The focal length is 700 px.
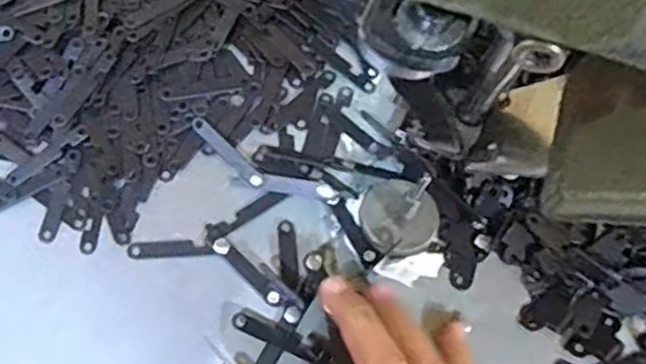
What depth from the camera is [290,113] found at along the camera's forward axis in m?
0.392

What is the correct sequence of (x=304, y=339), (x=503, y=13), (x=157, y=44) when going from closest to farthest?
(x=503, y=13), (x=304, y=339), (x=157, y=44)

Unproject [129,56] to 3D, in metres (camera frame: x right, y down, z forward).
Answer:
(-0.111, -0.072, 0.382)

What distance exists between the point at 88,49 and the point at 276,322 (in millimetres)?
184

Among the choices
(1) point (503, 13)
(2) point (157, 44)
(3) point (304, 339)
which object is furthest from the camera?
(2) point (157, 44)

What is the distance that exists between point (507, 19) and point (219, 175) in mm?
245

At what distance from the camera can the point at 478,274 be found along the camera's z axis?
371 millimetres

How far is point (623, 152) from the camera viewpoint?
0.210 m

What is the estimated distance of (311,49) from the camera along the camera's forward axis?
40.6 cm

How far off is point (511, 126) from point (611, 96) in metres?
0.044

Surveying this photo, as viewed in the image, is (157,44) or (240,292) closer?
(240,292)

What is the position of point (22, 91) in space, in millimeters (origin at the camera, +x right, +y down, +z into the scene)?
(-169, -50, 369)

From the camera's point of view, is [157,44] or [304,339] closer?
[304,339]

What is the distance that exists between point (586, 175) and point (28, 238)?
0.880 feet

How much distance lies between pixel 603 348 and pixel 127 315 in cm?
23.2

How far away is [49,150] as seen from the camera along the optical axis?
1.187ft

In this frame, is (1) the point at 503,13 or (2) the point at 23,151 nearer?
(1) the point at 503,13

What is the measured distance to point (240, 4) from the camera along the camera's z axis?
404 millimetres

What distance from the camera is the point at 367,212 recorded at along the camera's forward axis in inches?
14.55

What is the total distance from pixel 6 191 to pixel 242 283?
0.136 metres

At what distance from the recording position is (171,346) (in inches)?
13.48

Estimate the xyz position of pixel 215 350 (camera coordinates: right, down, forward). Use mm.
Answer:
(-54, 83, 343)

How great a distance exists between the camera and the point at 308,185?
376 millimetres
